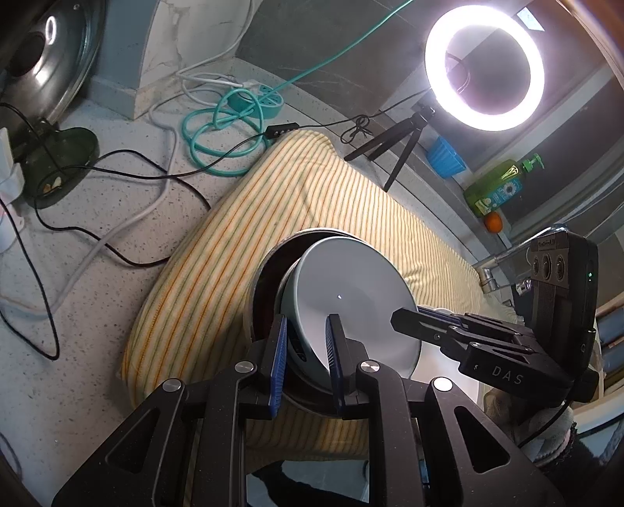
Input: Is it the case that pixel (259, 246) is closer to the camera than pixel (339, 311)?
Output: no
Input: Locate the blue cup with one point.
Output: (445, 156)
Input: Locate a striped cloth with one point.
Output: (241, 234)
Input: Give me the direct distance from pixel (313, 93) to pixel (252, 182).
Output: ~34.5 centimeters
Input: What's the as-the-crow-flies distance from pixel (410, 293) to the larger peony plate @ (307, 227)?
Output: no larger peony plate in view
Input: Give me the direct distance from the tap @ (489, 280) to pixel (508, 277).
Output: ~36.4 centimeters
